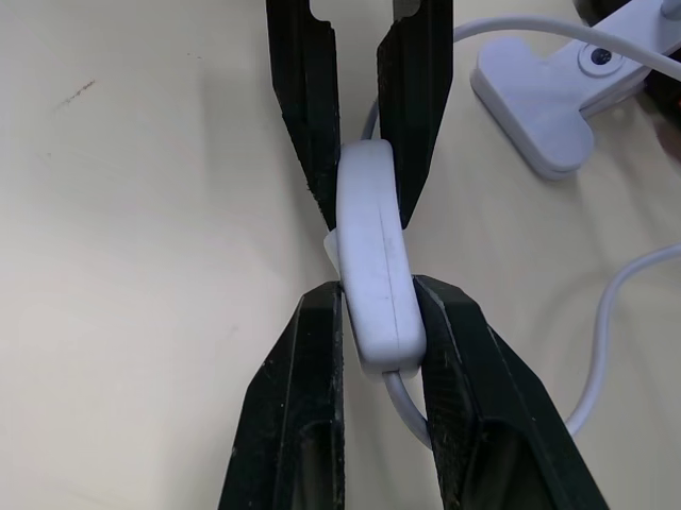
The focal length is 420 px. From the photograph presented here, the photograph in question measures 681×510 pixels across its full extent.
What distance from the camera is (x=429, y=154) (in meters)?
0.111

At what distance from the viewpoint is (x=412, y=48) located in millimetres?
105

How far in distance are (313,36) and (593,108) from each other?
0.173 metres

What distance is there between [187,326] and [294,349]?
0.272ft

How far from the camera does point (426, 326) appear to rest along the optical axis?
0.085 meters

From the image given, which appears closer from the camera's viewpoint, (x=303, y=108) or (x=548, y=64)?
(x=303, y=108)

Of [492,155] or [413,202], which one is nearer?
[413,202]

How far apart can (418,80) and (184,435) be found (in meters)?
0.125

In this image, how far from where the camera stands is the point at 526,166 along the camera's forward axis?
20.5 cm

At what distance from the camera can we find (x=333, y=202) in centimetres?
10.8

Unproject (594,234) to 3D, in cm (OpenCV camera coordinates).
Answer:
(12.5, -1.0, 20.1)

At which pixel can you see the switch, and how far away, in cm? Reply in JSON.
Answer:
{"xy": [375, 255], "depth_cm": 9.1}

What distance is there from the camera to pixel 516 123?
0.197m

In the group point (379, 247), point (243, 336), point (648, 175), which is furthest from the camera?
point (648, 175)

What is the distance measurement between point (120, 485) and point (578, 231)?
0.692ft

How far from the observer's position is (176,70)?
177mm

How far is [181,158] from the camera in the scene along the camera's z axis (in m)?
0.164

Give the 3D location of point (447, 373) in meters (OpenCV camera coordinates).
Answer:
(0.019, 0.020, 0.070)
